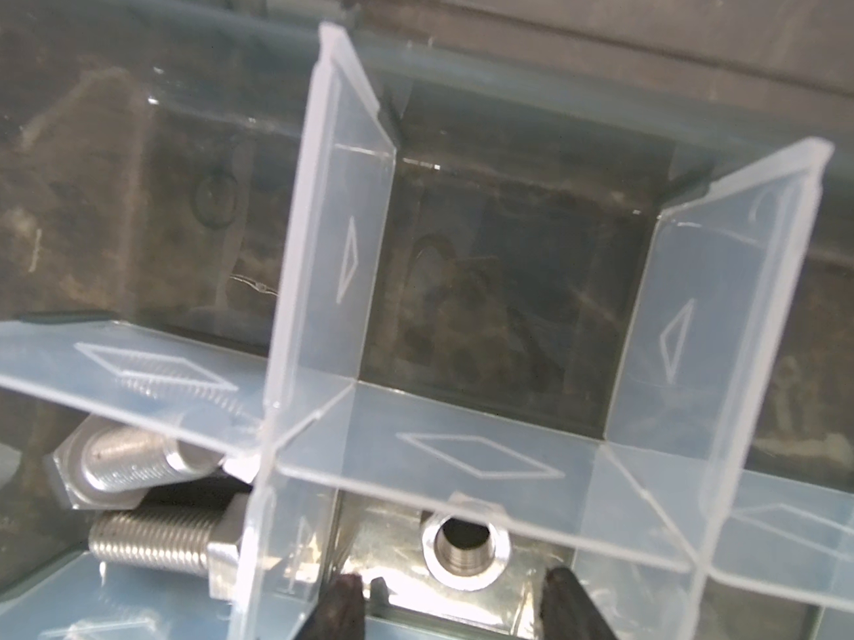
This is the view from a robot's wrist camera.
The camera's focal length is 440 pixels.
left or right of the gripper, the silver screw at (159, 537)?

left

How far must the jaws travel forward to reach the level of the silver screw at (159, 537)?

~0.8 in

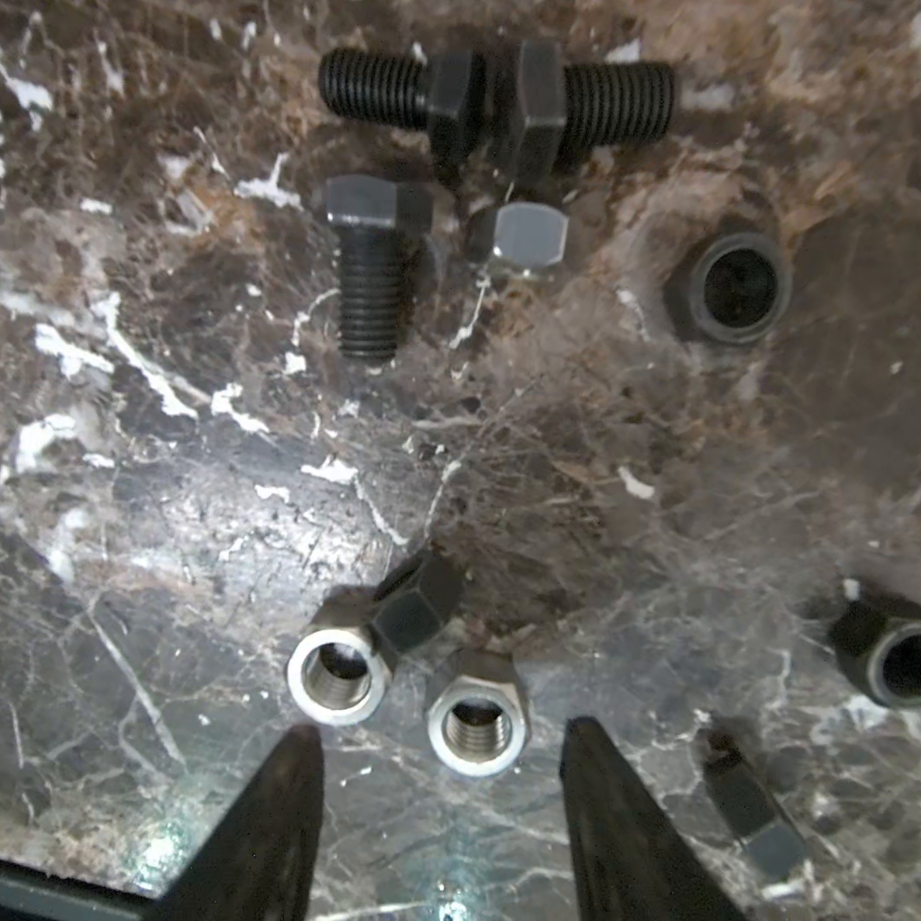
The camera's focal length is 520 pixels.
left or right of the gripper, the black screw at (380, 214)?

left

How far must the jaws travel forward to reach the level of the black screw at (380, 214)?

~1.7 in

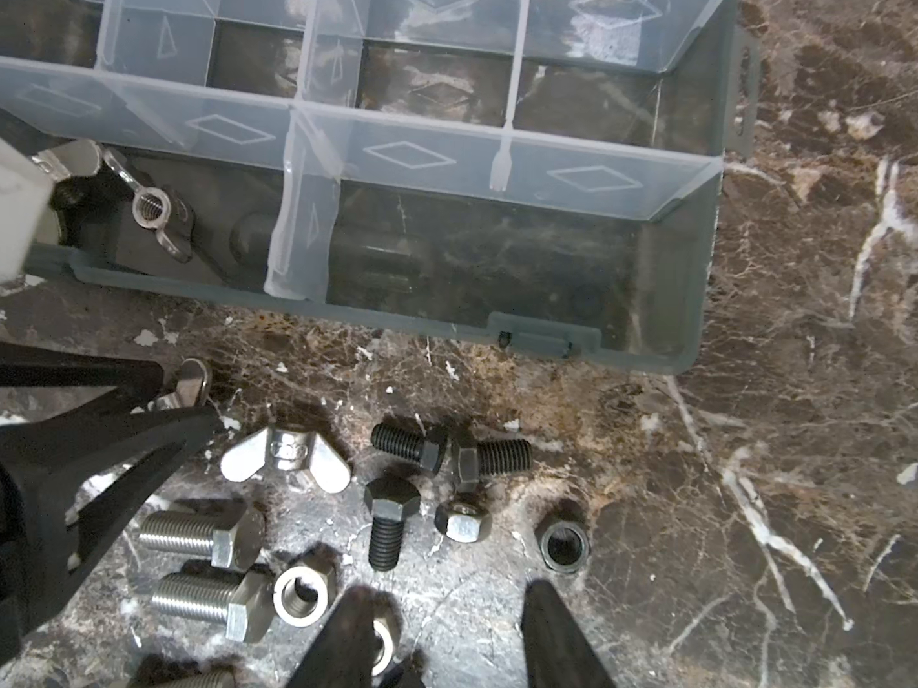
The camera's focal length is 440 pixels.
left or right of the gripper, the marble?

right

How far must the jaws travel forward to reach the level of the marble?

~3.4 in

